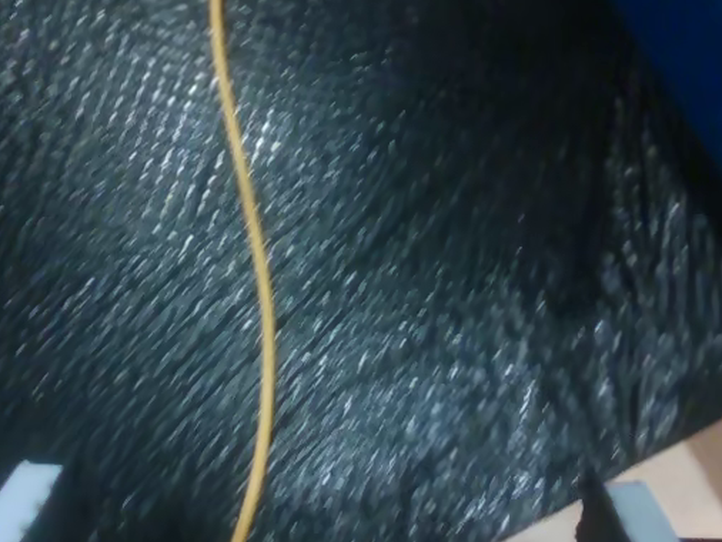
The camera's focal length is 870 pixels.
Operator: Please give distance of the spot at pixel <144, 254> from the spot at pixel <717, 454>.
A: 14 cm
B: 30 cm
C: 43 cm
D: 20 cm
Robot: B
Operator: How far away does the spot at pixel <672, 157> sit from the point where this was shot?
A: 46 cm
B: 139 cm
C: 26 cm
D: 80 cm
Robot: A
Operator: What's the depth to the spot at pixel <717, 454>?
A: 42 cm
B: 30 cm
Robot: A
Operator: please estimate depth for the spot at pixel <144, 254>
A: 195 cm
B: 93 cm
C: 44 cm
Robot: C
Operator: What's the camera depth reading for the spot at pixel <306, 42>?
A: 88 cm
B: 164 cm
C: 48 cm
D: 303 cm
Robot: C
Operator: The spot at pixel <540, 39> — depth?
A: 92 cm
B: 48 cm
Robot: B
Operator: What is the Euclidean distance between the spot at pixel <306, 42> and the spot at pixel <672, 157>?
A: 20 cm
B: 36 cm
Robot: A
